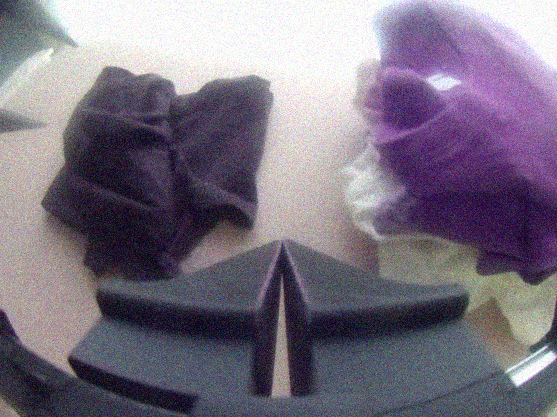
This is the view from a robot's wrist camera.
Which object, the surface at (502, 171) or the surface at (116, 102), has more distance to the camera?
The surface at (116, 102).
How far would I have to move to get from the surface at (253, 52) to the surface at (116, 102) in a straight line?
24.6 centimetres.
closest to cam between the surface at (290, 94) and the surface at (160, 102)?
The surface at (160, 102).
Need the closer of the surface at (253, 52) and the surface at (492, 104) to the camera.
The surface at (492, 104).
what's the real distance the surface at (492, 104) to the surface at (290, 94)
26.8 centimetres.
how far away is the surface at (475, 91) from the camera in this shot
12.2 centimetres.
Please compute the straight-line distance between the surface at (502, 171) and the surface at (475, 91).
5.6 centimetres.
